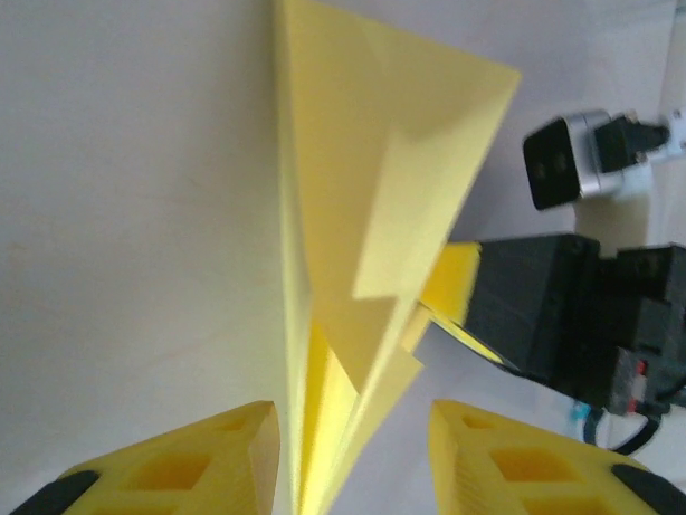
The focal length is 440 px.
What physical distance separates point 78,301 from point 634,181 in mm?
218

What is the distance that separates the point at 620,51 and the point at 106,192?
49.9 centimetres

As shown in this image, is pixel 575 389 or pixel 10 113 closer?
pixel 10 113

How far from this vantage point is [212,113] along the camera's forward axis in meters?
0.131

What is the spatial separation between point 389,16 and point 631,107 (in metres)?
0.433

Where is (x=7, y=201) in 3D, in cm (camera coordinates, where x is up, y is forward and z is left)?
(1.3, 9.8, 7.5)

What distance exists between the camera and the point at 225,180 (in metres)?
0.137

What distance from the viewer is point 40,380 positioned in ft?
0.351

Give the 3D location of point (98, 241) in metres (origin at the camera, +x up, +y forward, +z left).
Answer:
(0.004, 0.113, 0.063)

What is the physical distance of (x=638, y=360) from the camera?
0.516 feet

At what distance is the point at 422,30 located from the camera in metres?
0.199

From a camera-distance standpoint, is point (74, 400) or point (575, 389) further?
point (575, 389)

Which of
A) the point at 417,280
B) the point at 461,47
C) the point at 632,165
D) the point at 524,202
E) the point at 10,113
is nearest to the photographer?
the point at 10,113

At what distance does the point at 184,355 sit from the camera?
13.3 cm

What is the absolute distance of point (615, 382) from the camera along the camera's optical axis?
0.155 m

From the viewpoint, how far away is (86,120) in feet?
0.353

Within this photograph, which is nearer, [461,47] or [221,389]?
[221,389]

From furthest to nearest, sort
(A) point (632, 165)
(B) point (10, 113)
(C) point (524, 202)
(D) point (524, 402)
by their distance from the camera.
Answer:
1. (D) point (524, 402)
2. (C) point (524, 202)
3. (A) point (632, 165)
4. (B) point (10, 113)

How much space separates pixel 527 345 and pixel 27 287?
167mm

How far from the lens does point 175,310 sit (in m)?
0.130

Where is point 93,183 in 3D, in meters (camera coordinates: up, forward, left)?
(0.019, 0.110, 0.063)

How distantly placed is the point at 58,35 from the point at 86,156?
2.8 centimetres

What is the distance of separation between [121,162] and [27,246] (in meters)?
0.030
